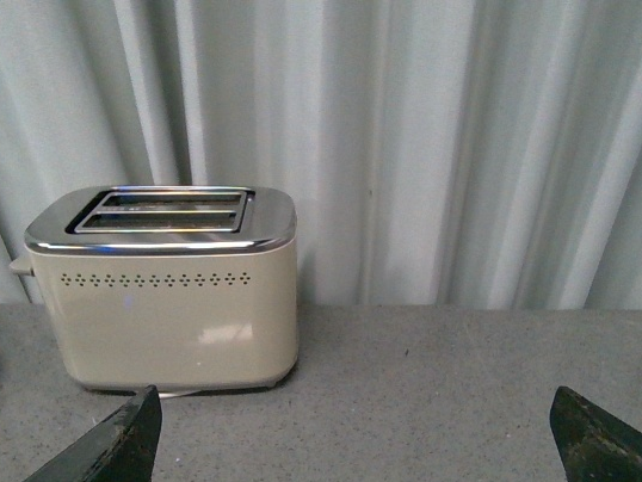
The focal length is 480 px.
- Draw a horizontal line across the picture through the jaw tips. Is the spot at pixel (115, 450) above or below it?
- Below
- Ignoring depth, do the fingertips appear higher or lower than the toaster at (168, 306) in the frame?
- Lower
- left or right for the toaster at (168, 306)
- Left
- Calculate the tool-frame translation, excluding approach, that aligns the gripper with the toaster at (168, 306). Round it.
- Left: 14 centimetres / down: 16 centimetres
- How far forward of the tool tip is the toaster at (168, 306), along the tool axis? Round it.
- 30 centimetres
